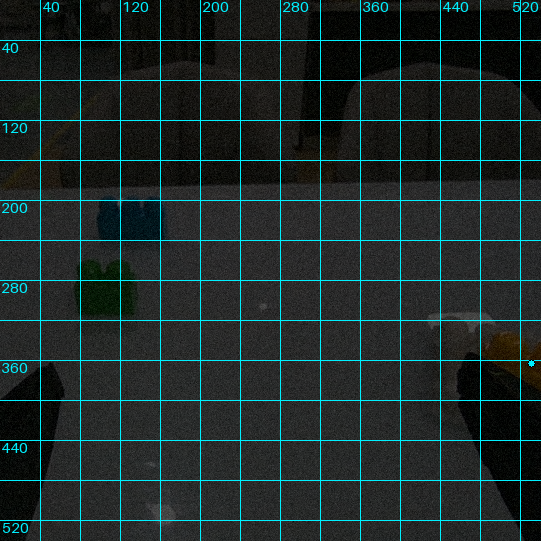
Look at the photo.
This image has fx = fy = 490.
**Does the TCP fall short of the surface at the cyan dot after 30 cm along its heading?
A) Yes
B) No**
B) No

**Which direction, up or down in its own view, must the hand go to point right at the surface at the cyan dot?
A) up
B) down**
B) down

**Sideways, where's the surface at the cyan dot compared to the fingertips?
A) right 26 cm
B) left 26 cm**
A) right 26 cm

